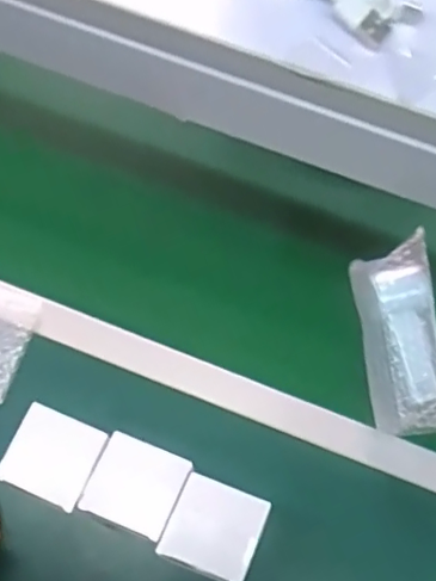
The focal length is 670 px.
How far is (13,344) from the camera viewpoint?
0.74m

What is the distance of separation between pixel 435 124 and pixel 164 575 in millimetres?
540

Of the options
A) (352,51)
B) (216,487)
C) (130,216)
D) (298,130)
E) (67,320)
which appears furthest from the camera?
(130,216)

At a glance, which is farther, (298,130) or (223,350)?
(223,350)

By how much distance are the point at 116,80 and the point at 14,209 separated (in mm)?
525

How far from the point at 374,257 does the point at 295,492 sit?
0.27 metres

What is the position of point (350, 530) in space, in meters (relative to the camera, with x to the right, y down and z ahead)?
(0.142, 0.256, 0.682)

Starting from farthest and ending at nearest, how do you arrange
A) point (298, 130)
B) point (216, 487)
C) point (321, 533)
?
1. point (321, 533)
2. point (216, 487)
3. point (298, 130)

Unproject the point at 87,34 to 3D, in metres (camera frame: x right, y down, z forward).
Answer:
(-0.062, -0.120, 0.348)

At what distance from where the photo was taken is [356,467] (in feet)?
2.28

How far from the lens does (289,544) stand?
0.68 metres

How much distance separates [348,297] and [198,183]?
22.6cm

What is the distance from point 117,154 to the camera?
84.5 cm

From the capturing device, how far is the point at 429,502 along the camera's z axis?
0.68 m

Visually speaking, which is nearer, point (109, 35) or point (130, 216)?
point (109, 35)

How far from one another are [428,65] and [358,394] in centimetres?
48.1

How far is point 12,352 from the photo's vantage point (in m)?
0.74

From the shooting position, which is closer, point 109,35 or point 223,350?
point 109,35

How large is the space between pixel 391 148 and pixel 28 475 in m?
0.38

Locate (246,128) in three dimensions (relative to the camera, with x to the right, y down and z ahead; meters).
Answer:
(0.015, -0.080, 0.356)

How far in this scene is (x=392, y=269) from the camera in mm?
727

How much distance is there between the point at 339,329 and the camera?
75.6 cm

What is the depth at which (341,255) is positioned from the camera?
779 mm
